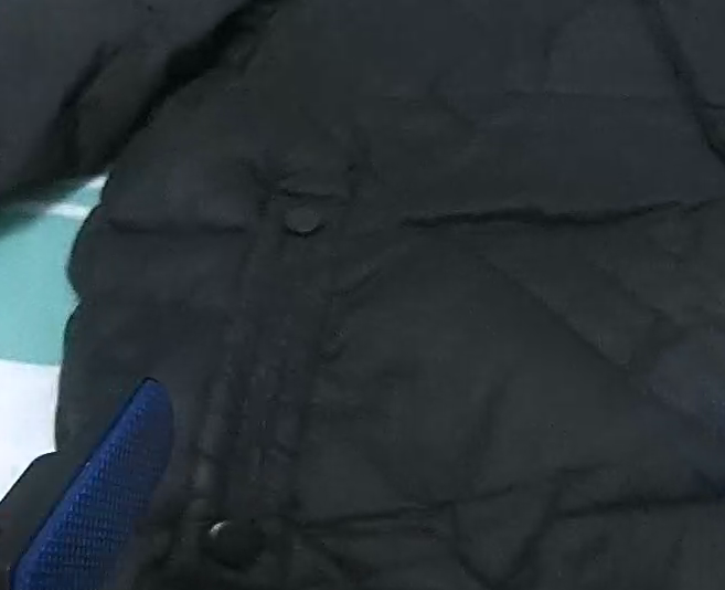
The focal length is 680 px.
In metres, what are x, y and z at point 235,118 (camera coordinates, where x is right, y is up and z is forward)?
(-0.054, 0.071, 0.272)

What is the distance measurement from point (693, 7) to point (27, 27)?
37.6 centimetres

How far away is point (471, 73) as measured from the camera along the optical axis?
28.4 cm

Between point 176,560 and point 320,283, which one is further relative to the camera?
point 320,283

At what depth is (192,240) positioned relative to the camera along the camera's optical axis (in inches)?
9.33

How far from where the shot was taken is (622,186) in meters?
0.244

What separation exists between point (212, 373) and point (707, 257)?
0.174 m

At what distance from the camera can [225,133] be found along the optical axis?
26.6 centimetres

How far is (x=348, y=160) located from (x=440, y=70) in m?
0.063

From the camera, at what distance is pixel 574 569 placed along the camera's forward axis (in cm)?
16.4

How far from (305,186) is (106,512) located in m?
0.183

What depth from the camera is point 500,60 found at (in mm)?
292

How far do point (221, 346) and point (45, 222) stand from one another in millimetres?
121

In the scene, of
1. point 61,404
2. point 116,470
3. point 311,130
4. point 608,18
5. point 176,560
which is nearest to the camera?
point 116,470

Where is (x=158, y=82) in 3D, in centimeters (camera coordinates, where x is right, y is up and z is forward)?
(-9.4, 9.2, 28.7)

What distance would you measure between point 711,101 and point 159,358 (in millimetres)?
267

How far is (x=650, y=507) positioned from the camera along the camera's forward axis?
172mm

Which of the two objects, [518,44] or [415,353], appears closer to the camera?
[415,353]

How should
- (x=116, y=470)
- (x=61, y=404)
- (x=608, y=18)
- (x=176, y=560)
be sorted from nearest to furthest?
(x=116, y=470), (x=176, y=560), (x=61, y=404), (x=608, y=18)

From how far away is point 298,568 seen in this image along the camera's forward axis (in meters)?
0.179

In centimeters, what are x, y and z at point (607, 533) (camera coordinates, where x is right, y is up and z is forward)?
(6.4, -6.6, 16.8)

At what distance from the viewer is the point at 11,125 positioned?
269mm

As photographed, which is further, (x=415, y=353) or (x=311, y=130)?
(x=311, y=130)
